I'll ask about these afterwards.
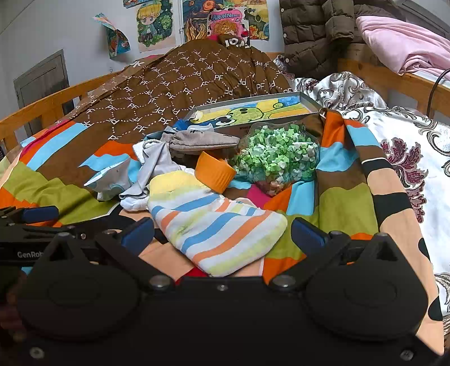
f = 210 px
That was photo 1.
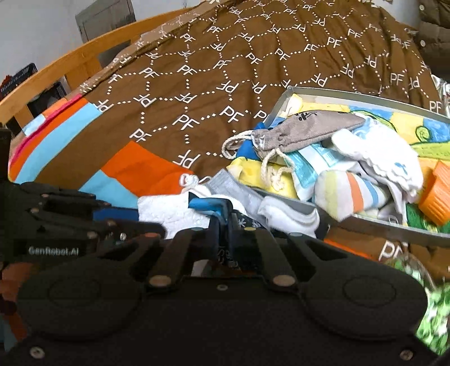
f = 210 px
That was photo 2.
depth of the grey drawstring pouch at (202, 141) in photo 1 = 36.4 cm.
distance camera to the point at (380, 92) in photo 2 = 31.2 cm.
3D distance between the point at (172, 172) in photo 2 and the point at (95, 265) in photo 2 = 20.6 cm.
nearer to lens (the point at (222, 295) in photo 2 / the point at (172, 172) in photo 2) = The point at (222, 295) in photo 2.
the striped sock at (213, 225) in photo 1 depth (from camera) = 25.5 cm.
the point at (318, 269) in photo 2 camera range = 6.0 cm.
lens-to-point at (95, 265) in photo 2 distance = 5.8 cm.
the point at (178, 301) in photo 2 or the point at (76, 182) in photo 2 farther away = The point at (76, 182) in photo 2.
